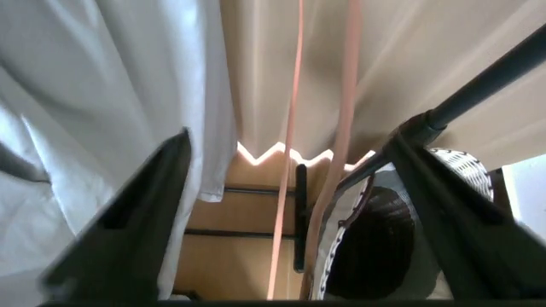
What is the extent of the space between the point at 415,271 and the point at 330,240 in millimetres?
393

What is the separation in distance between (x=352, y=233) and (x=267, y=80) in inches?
23.80

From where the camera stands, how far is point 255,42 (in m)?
0.572

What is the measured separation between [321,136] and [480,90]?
0.738 metres

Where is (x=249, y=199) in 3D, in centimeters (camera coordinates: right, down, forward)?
(-8.4, 16.4, 102.3)

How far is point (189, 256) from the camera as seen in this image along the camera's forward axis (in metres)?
0.954

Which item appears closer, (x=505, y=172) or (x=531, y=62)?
(x=531, y=62)

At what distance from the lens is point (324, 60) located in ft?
2.033

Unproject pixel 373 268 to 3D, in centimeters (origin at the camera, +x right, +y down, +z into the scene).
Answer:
(33.7, 37.8, 92.6)

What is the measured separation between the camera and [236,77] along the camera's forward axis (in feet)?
2.288

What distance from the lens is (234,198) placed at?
101.9cm

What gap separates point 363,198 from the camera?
582mm

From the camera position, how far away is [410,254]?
88.4cm

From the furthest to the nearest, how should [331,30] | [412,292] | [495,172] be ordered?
[495,172]
[412,292]
[331,30]

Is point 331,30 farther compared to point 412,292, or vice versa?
point 412,292

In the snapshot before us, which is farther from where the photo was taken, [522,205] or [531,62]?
[522,205]

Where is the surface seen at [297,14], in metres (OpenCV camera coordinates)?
(0.045, -0.255, 0.500)

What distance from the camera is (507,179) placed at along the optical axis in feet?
3.352

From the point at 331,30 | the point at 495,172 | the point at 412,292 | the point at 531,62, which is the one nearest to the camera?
the point at 531,62

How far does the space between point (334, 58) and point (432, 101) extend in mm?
283

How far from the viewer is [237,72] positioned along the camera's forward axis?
2.236ft

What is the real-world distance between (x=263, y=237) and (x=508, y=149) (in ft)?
2.858

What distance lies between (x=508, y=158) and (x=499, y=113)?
1.252ft
